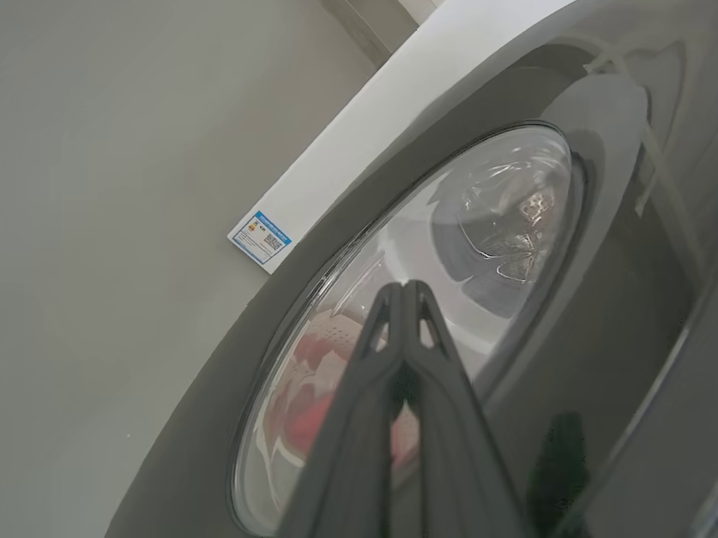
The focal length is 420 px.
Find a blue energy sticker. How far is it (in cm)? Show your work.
Pixel: (262, 241)
Opposite edges: (245, 223), (275, 254)
Size in pixels = √((275 - 245)² + (254 - 223)²) = 43 px
Actual size ≈ 6.8 cm
Distance from the camera = focal length × actual size / size in pixels = 420 × 6.8 / 43 = 66.4 cm
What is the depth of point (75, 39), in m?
0.595
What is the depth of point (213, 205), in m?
0.669
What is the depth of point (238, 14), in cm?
80.1
